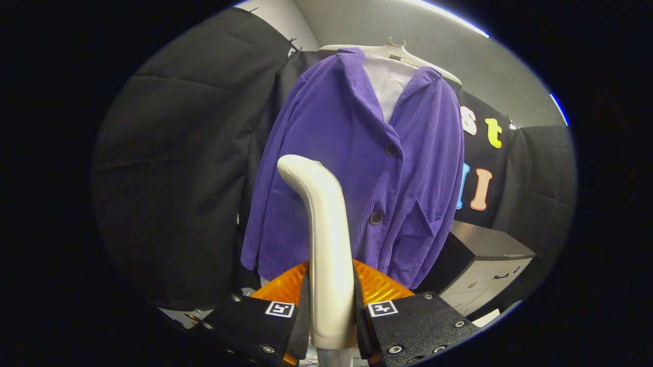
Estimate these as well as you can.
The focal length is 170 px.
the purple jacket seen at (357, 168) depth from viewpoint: 25.5 cm
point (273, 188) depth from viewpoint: 27.5 cm
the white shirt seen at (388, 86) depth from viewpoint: 25.5 cm
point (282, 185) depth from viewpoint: 26.9 cm
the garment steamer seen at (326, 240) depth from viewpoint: 11.4 cm
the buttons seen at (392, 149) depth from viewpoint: 23.8 cm
